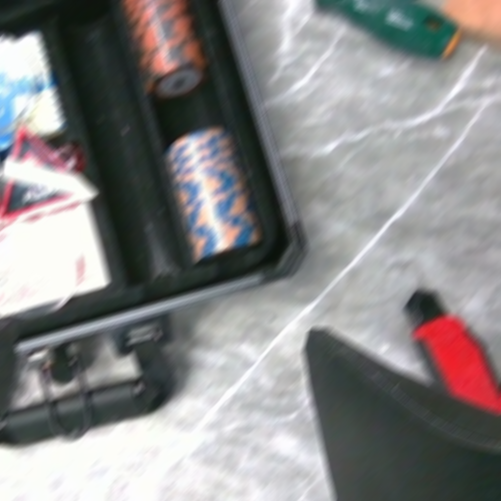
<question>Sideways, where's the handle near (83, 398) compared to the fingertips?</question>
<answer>left: 52 millimetres</answer>
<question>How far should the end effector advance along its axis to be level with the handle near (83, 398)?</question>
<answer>58 millimetres</answer>
